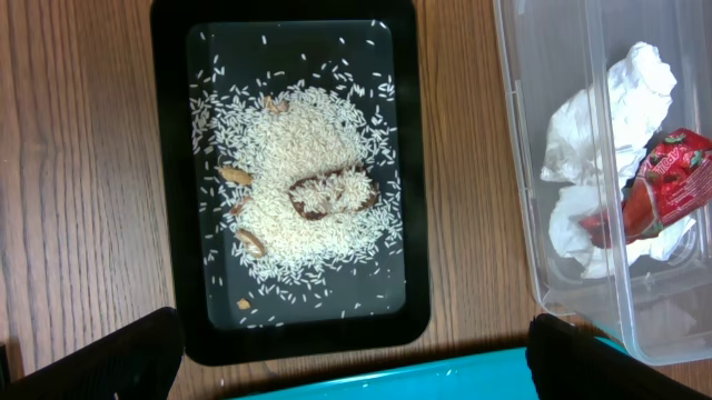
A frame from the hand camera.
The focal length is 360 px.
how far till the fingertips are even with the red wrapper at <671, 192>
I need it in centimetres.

20.4 cm

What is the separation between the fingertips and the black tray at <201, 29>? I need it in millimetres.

281 mm

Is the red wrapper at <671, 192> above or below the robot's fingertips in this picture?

above

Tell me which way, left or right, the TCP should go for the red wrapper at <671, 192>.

right

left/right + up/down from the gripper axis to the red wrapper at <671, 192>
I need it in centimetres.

right by 26.5 cm, down by 5.4 cm

